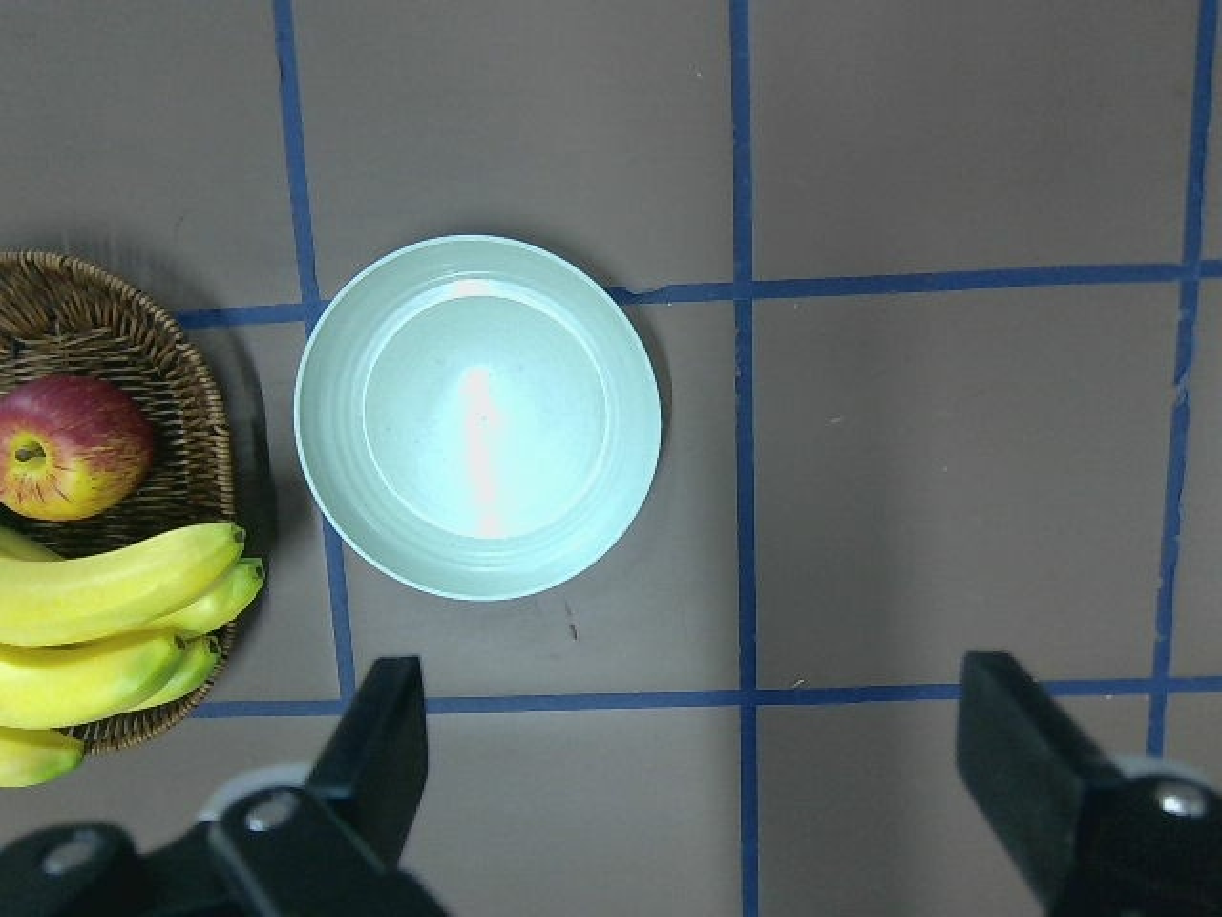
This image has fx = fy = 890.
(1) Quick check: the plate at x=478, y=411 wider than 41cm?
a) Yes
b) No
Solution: b)
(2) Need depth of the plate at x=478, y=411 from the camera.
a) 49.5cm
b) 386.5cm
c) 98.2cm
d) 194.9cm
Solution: a)
